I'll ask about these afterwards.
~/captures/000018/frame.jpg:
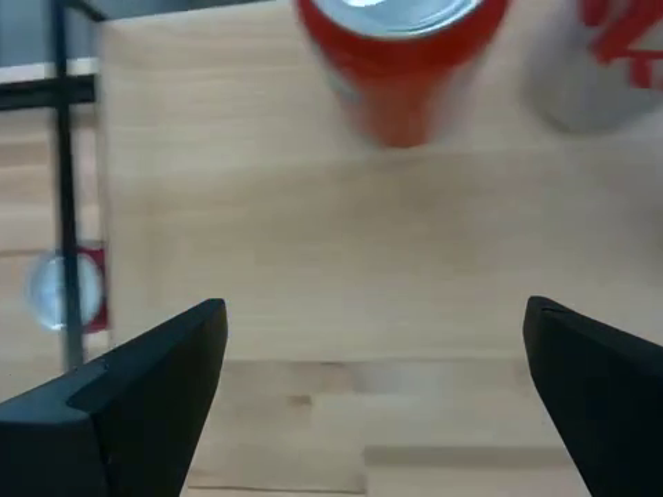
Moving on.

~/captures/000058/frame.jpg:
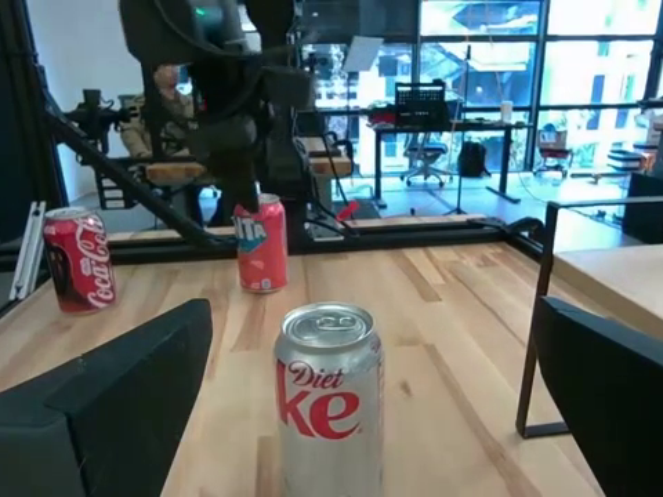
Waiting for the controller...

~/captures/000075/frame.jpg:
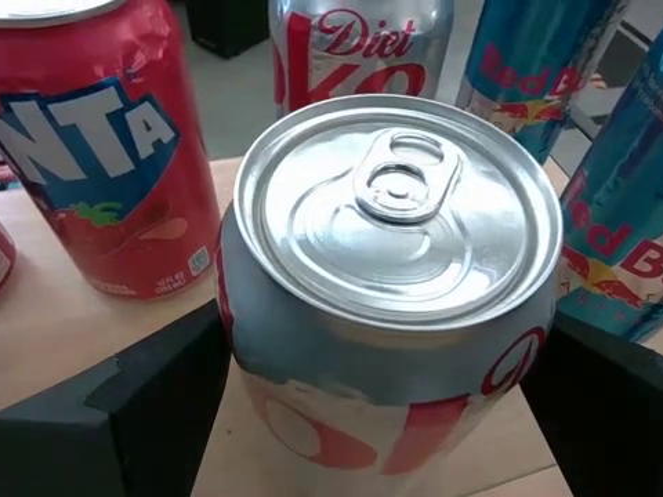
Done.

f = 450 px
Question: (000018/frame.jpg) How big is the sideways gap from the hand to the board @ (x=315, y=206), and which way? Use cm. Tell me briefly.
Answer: My estimate is 2.4 cm left.

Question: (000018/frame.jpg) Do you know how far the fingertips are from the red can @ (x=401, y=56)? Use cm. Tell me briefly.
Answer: About 6.9 cm from the red can @ (x=401, y=56).

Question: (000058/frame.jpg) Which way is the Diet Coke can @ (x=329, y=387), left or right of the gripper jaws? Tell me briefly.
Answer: Left!

